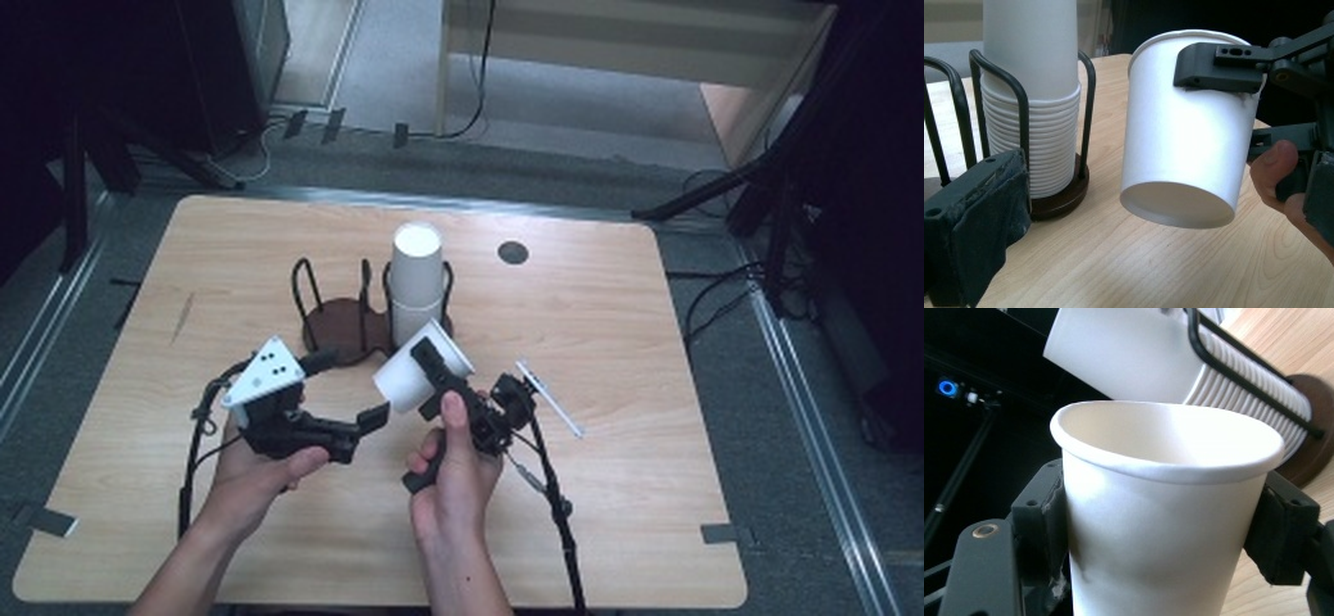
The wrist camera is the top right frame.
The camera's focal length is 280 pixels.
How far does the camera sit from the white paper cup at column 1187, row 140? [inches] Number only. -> 4.6
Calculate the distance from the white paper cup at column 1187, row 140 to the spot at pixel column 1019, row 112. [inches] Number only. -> 4.8
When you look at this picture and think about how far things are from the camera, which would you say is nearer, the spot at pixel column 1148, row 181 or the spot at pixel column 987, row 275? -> spot at pixel column 987, row 275
